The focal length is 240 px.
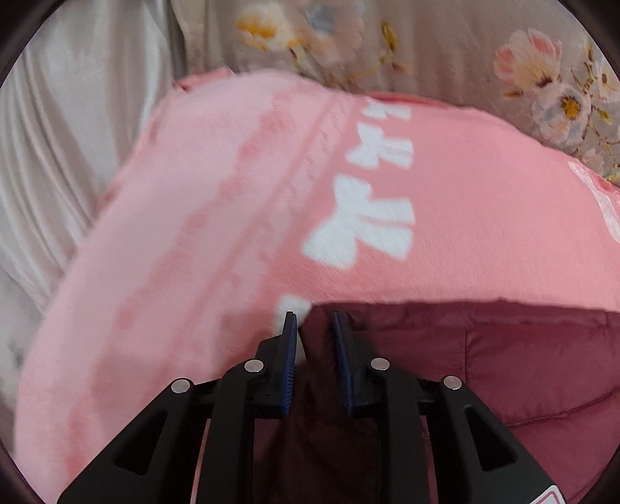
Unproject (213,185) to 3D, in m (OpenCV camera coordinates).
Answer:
(-0.112, -0.085, 0.249)

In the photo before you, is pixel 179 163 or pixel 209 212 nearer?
pixel 209 212

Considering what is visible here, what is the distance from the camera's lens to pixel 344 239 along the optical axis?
0.19 m

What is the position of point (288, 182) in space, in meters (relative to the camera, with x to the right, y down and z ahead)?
(-0.025, -0.084, 0.250)

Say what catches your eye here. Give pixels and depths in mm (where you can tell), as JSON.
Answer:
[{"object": "maroon quilted jacket", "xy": [522, 357]}, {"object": "pink fleece blanket", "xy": [464, 217], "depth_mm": 209}]

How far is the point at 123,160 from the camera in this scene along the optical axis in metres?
0.29

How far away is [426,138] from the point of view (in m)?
0.30

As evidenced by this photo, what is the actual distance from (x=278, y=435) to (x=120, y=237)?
0.851ft

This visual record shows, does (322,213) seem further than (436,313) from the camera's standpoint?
Yes

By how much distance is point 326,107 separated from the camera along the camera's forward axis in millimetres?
326

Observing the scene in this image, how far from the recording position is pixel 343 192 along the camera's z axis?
23.1 centimetres

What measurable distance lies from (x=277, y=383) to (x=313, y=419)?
58mm

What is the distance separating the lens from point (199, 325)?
0.15 meters

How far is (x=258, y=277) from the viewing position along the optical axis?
17.3 centimetres

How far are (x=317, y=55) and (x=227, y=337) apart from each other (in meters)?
0.53

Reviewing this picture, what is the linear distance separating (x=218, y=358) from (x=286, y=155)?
9.26 inches

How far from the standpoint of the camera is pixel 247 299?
162 mm

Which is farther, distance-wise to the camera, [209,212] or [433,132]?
[433,132]
